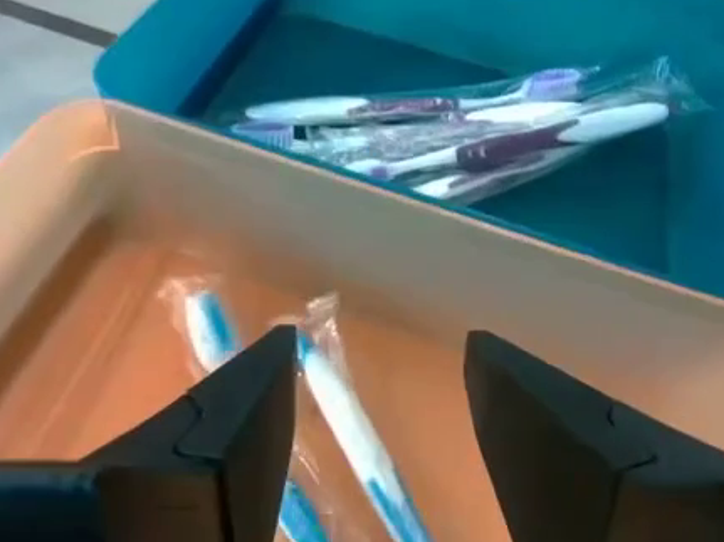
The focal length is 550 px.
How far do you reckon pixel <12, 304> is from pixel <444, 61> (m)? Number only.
0.254
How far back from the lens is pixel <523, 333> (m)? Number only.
0.199
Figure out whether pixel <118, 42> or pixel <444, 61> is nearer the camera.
pixel <118, 42>
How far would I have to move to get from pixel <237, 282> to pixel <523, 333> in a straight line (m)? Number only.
0.112
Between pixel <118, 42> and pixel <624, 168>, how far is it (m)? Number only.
0.247
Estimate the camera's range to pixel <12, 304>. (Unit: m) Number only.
0.185
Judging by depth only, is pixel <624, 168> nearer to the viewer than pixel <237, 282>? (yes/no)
no
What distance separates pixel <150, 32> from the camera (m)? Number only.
0.212
